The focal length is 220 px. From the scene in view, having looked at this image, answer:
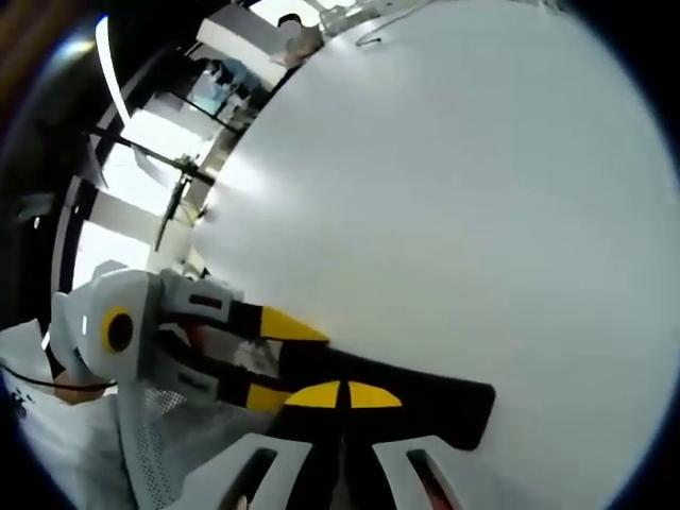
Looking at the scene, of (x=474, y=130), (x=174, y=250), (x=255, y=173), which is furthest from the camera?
(x=174, y=250)

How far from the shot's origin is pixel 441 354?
4.45 inches

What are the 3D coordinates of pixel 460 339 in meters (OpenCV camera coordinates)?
(0.066, 0.036, 0.109)

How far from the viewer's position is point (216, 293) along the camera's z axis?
13.2 cm

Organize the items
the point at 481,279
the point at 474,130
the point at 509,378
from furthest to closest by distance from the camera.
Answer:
the point at 474,130, the point at 481,279, the point at 509,378

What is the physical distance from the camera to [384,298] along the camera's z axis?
0.480 ft

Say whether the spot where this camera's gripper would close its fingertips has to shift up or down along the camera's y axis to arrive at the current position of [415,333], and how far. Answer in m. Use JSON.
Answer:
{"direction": "up", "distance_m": 0.021}

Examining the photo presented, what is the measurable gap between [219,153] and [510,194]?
2.548 metres

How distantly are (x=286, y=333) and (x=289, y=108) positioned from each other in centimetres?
51.5

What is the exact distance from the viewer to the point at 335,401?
8.2 centimetres

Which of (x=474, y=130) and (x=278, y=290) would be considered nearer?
(x=474, y=130)

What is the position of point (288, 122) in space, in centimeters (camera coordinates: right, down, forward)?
(-10.9, -31.1, 37.2)

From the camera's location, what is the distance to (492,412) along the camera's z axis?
8.4 centimetres

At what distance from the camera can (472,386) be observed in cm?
8.9

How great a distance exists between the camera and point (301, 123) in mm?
326

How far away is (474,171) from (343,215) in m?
0.114

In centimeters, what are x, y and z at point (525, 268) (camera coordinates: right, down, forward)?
(10.2, -0.4, 9.4)

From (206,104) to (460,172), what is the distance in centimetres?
204.4

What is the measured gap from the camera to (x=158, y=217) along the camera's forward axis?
7.993ft

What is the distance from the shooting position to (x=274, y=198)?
0.283 m

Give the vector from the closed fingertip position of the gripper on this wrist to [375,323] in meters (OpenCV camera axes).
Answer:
(0.011, -0.023, 0.017)

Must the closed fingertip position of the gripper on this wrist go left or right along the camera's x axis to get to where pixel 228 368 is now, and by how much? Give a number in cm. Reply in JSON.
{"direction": "left", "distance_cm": 9.2}

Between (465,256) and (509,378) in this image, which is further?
(465,256)

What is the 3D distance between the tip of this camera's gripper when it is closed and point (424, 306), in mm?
53

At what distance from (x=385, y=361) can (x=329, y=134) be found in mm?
270

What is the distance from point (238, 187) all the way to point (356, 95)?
30.0cm

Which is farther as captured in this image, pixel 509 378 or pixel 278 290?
pixel 278 290
